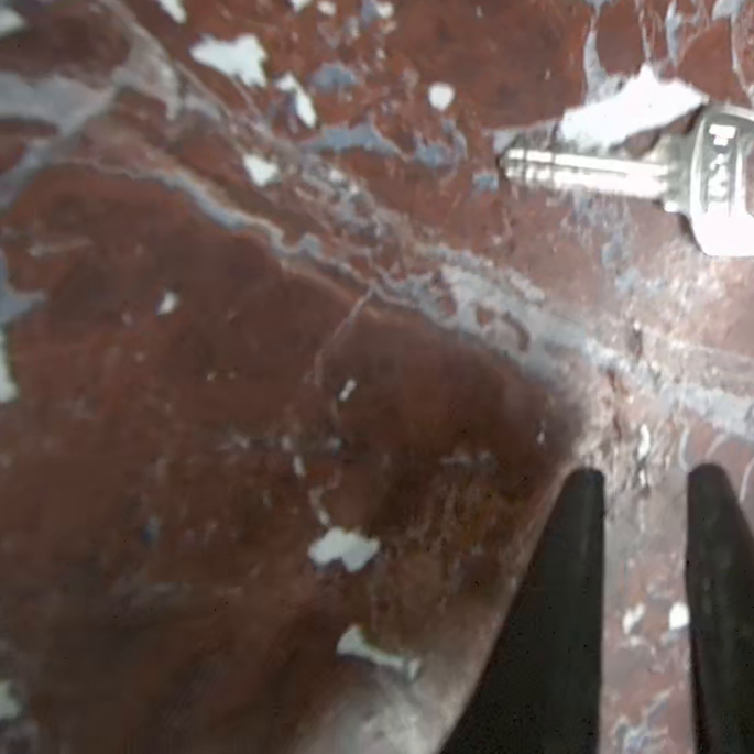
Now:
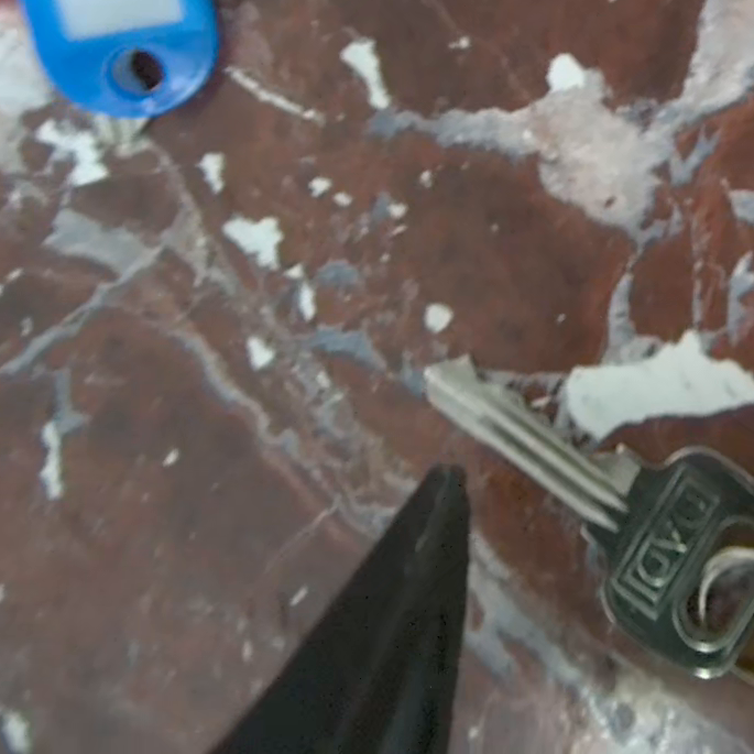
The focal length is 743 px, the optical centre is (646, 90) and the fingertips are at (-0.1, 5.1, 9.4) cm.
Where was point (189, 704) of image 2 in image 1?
[242, 548]
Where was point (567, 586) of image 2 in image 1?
[592, 286]
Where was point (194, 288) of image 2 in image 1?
[167, 122]
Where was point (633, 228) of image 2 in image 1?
out of view
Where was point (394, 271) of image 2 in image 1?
[392, 64]
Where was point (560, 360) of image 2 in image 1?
[553, 108]
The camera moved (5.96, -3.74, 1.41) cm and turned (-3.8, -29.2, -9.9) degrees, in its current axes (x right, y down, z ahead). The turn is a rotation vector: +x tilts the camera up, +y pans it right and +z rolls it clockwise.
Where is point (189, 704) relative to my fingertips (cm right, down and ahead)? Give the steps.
Same point in image 1: (242, 548)
Lens distortion: small
With the camera's turn undone = (242, 548) rotated by (3.8, 29.2, 9.9) degrees = (604, 393)
Shift in x = 604 − 189 = 415 px
Pixels from centre = 604 − 646 = -42 px
Depth = (focal length × move right − pixels from centre × move ahead) ÷ shift = (743 × 5.96 − (-42) × 1.41) ÷ 415 = (4428.28 − (-59.22)) ÷ 415 = 4487.5 ÷ 415 = 10.8 cm
Right of the camera ≈ -6.7 cm
Down from the camera ≈ 8.4 cm
From the fingertips = (right, down, depth) − fingertips = (-6.7, 8.4, 10.8) − (-0.1, 5.1, 9.4) = (-6.6, 3.3, 1.4) cm
Between the fingers? no
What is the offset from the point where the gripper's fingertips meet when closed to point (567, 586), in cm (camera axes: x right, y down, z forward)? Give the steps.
Same point in image 1: (592, 286)
Lens distortion: small
With the camera's turn undone = (592, 286) rotated by (3.8, 29.2, 9.9) degrees = (956, 270)
Shift in x = 956 − 567 = 389 px
Pixels from centre = 956 − 646 = 310 px
Depth = (focal length × move right − pixels from centre × move ahead) ÷ shift = (743 × 5.96 − 310 × 1.41) ÷ 389 = (4428.28 − 437.1) ÷ 389 = 3991.18 ÷ 389 = 10.3 cm
Right of the camera ≈ -1.1 cm
Down from the camera ≈ 6.4 cm
From the fingertips = (right, down, depth) − fingertips = (-1.1, 6.4, 10.3) − (-0.1, 5.1, 9.4) = (-1.0, 1.3, 0.9) cm
Between the fingers? maybe
